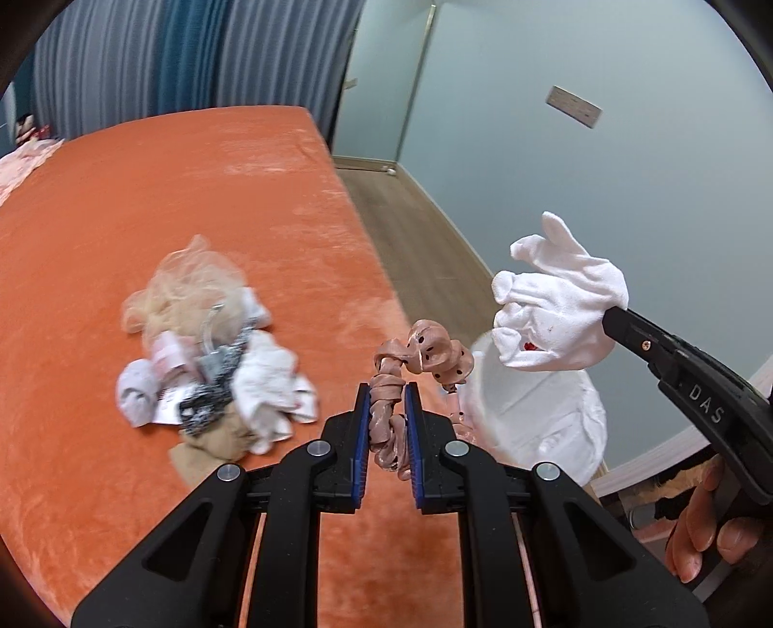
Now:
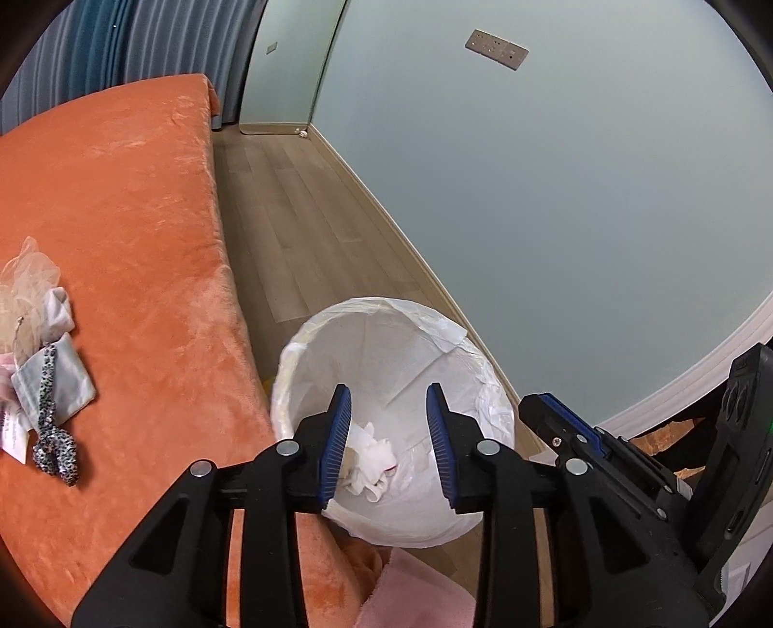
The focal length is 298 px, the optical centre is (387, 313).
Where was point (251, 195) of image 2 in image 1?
hidden
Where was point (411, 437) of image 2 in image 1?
[521, 439]
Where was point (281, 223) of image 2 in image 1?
[383, 256]
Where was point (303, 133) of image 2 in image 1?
[391, 171]
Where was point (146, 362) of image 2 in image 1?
[354, 359]
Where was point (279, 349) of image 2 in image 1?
hidden
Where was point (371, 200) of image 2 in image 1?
[461, 241]
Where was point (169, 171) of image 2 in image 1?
[323, 202]
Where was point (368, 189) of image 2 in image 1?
[458, 230]
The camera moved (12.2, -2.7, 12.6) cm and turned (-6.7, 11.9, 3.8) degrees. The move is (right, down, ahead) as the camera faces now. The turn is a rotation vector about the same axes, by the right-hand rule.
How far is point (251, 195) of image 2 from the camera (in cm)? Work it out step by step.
In image 1: hidden, so can't triangulate
Depth by eye ≈ 114.0 cm
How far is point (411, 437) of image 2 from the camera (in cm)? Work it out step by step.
In image 1: (521, 439)
Lens distortion: too large to triangulate
Depth by eye ≈ 43.0 cm
